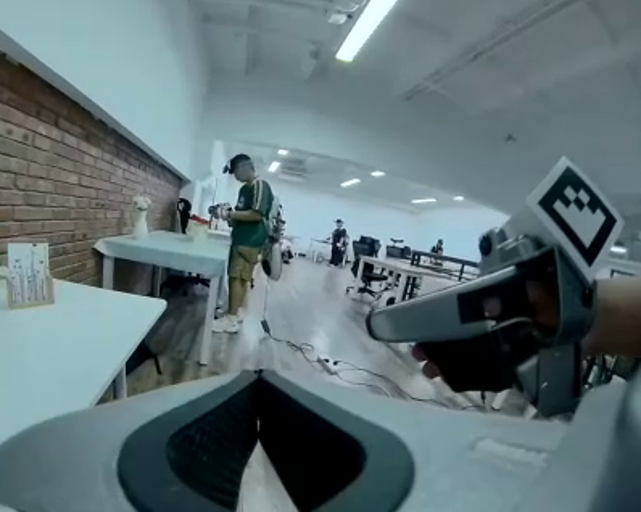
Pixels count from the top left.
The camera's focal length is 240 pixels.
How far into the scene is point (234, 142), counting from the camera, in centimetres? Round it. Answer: 296 cm
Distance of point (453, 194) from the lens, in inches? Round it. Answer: 160 in
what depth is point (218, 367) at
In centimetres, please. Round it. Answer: 144 cm
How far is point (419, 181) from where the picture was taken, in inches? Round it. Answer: 151 in
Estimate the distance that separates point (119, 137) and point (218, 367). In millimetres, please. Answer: 1667 mm
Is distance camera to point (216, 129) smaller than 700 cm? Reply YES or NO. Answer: YES
